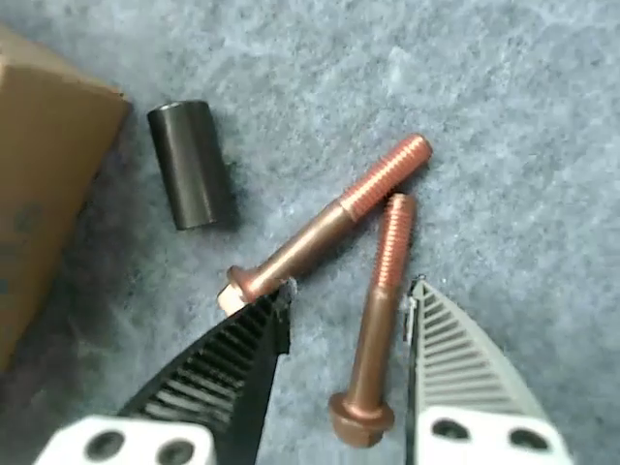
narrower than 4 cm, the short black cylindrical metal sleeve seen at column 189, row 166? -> yes
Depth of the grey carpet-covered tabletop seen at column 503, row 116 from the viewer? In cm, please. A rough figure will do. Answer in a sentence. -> Measured from the camera, the grey carpet-covered tabletop seen at column 503, row 116 is 13 cm away.
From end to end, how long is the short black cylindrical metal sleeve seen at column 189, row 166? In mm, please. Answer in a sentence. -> The overall length of the short black cylindrical metal sleeve seen at column 189, row 166 works out to 35 mm.
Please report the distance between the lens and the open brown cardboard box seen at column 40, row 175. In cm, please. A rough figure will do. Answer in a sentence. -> The camera sees the open brown cardboard box seen at column 40, row 175 at a depth of 11 cm.
